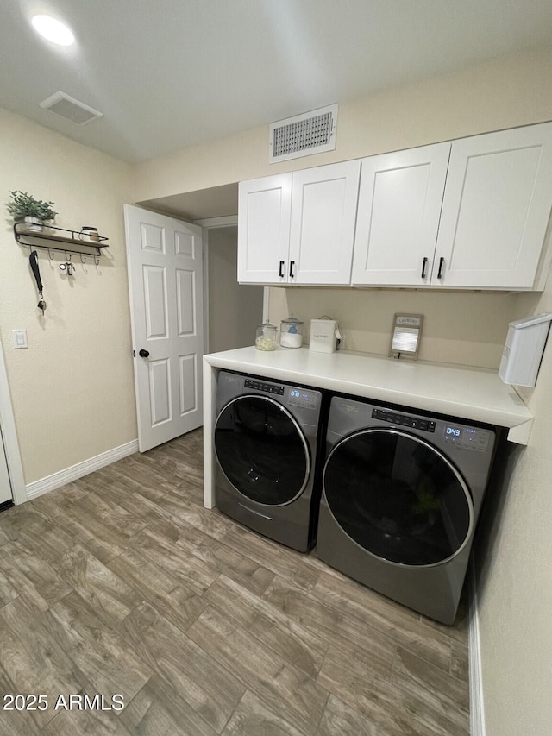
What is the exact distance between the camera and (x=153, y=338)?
2498 millimetres

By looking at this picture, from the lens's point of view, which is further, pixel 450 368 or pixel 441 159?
pixel 450 368

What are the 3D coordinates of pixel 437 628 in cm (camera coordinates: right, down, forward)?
(72, 117, 128)

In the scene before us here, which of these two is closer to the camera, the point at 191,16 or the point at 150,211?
the point at 191,16

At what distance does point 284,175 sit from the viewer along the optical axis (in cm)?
167

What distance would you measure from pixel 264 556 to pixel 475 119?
2380mm

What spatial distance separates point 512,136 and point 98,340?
2728mm

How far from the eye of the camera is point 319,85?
4.60ft

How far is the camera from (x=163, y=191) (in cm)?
216

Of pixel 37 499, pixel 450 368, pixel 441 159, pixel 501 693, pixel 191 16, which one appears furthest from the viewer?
pixel 37 499

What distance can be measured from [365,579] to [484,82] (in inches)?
92.3

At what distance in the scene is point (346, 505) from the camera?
1.40 meters

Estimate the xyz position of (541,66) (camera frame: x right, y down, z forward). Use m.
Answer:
(1.07, -1.21, 1.15)

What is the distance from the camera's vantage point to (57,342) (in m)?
2.02

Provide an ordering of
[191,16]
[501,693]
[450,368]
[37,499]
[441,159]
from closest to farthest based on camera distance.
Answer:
[501,693], [191,16], [441,159], [450,368], [37,499]

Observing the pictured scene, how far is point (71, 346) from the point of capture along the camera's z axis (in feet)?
6.90

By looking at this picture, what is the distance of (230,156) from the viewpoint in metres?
1.84

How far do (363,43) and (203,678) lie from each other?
2561 mm

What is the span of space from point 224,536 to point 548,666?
1.48 meters

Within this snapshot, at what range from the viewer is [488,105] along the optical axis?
1231 millimetres

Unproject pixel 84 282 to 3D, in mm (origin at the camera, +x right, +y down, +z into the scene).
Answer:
(-1413, -631, 2111)

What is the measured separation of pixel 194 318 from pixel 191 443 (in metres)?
1.24

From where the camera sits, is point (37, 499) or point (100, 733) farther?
point (37, 499)
